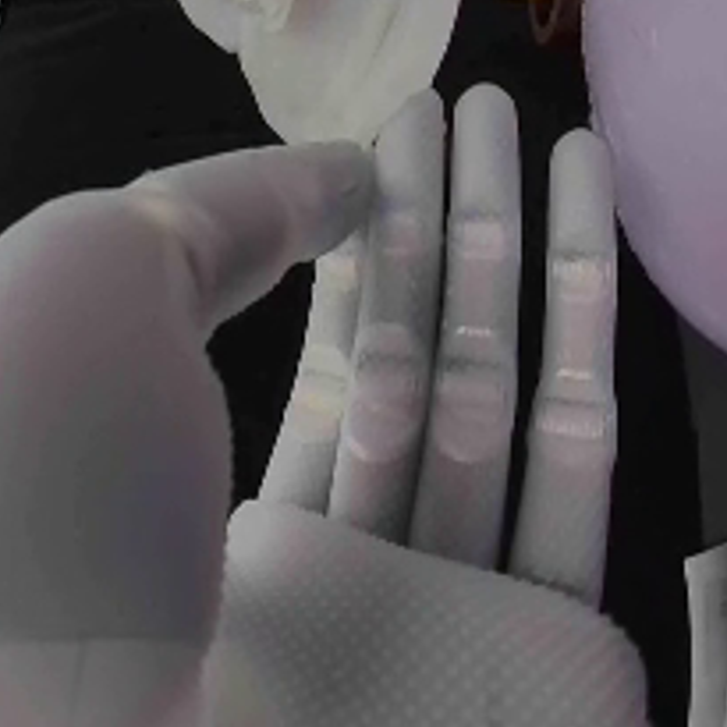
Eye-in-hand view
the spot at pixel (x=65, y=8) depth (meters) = 0.96
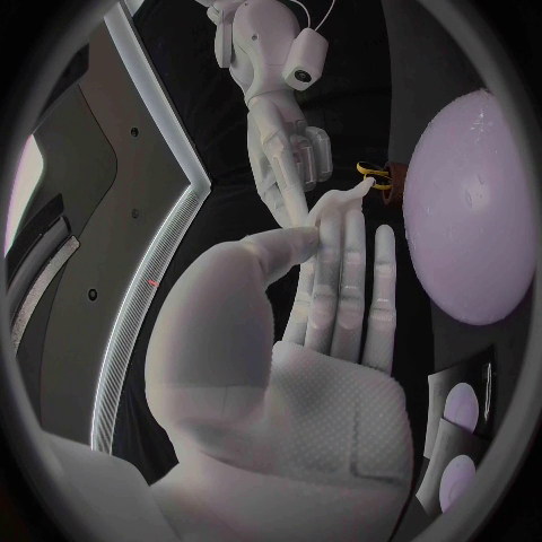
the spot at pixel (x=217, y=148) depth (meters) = 1.14
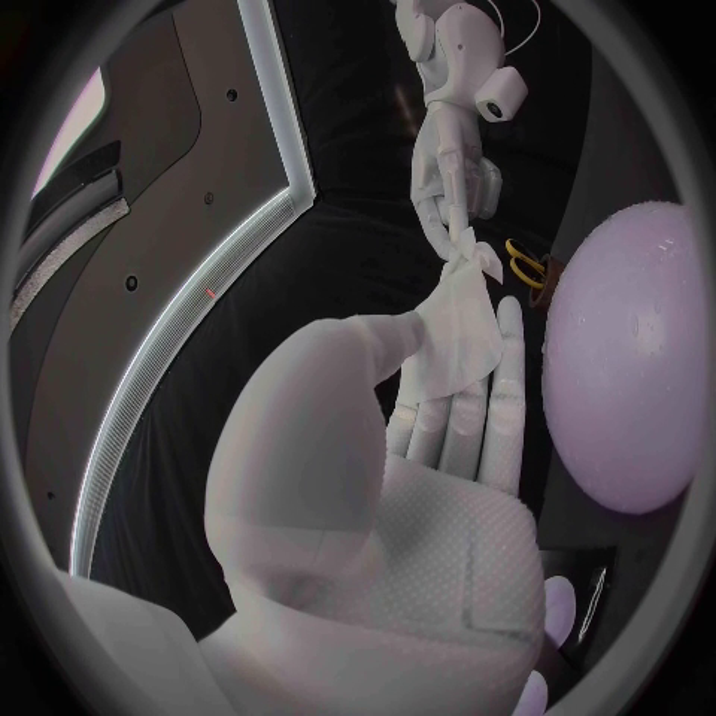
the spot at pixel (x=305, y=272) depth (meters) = 0.99
